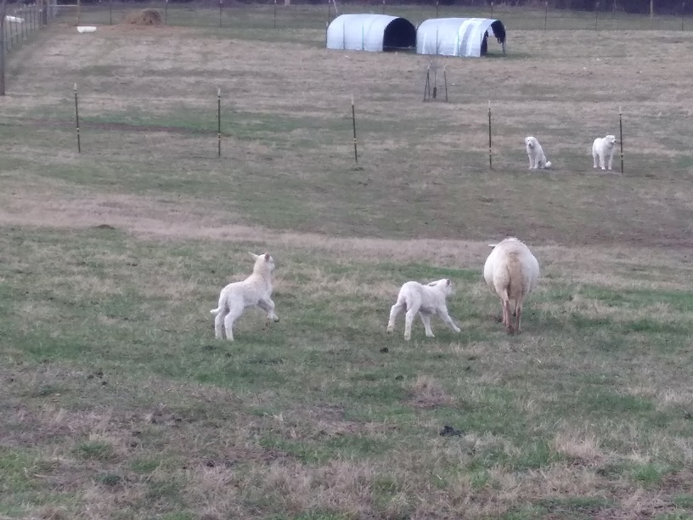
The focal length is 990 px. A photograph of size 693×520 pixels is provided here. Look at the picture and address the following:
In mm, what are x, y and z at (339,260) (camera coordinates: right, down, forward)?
(-121, 7, 16531)

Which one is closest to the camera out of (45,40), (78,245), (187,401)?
(187,401)

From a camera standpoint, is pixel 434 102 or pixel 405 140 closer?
pixel 405 140

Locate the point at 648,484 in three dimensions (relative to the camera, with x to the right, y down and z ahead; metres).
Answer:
(1.87, 1.39, 6.13)

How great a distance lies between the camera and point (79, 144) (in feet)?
97.1

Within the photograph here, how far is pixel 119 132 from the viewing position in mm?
33812

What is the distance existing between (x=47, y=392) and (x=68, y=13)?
70102mm

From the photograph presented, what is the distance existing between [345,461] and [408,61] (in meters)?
48.8

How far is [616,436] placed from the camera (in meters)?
7.43

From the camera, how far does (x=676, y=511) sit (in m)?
5.62

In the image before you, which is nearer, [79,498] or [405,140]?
[79,498]

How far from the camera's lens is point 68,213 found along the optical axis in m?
20.5

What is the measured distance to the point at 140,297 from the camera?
1227cm

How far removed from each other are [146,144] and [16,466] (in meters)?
26.7

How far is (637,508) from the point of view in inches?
224

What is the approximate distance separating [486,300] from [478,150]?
1965 centimetres

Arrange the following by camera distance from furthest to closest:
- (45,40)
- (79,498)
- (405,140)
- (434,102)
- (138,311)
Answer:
(45,40) > (434,102) > (405,140) > (138,311) > (79,498)

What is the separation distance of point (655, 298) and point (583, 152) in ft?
61.9

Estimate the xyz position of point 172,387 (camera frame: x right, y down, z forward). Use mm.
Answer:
(-1408, 1036, 8016)

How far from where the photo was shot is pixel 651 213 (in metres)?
25.1

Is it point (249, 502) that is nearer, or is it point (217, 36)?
point (249, 502)

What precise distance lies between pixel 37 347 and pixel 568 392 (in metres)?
4.94

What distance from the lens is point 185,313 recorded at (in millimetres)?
11531
